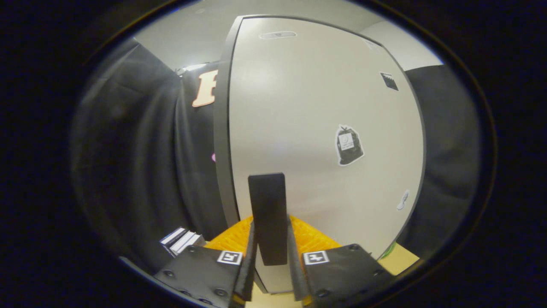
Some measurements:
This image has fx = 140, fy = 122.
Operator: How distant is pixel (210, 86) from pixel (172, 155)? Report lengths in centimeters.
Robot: 55.0 cm
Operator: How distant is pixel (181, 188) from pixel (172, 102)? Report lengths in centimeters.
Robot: 65.8 cm
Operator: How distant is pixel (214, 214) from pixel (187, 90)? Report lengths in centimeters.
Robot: 94.2 cm
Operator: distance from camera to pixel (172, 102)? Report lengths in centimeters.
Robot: 66.5 cm
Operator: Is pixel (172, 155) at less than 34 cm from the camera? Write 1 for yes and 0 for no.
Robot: 0
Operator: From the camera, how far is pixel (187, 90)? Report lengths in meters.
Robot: 0.685 m
